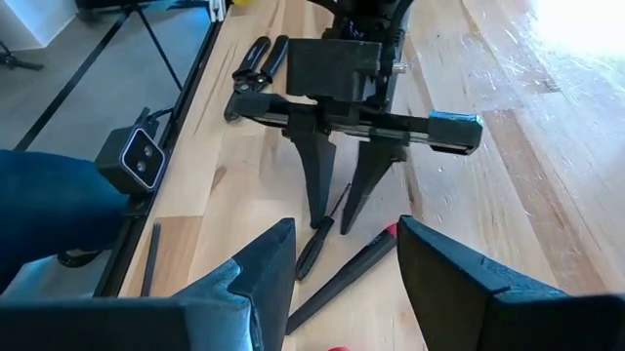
**Question:** Next, the distance between the spot at x=208, y=258 and the spot at x=461, y=206. (in cm) Roughly is fine.
**Answer:** 21 cm.

**Question:** Along the viewing direction, how far away is the spot at x=146, y=52 in cm? Roughly is fine.
**Answer:** 197 cm.

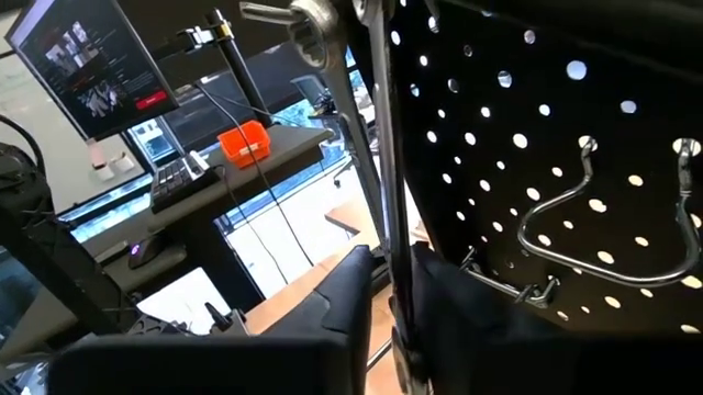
**Question:** Next, the distance between the spot at x=115, y=206 and the spot at x=437, y=214. (in cm) Roughly is fine.
**Answer:** 258 cm.

**Question:** Along the viewing direction, how far away is the spot at x=649, y=206 in cm? Roughly is fine.
**Answer:** 11 cm.

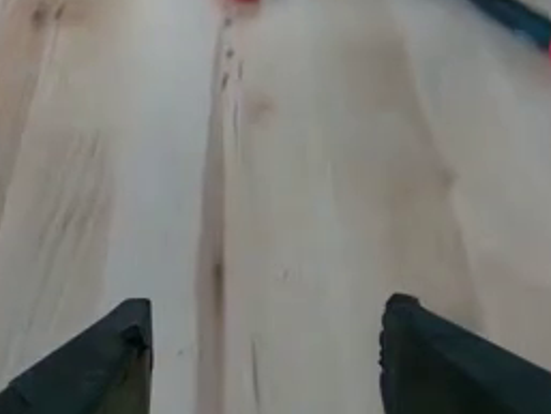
**Question:** Next, the distance between the spot at x=146, y=262 and the spot at x=539, y=275. (in cm) Roughly is fine.
**Answer:** 14 cm.

**Question:** Along the viewing direction, how far away is the spot at x=93, y=97 in cm? Roughly is fine.
**Answer:** 31 cm.

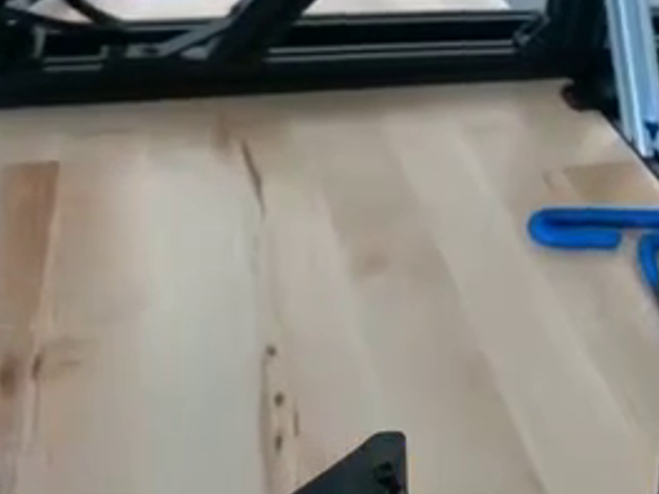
**Question:** Next, the distance between the spot at x=364, y=124 and the spot at x=364, y=111. (in cm) Roughly is fine.
**Answer:** 2 cm.

**Question:** Along the viewing direction, how far away is the spot at x=306, y=352 in cm? Roughly is fine.
**Answer:** 34 cm.

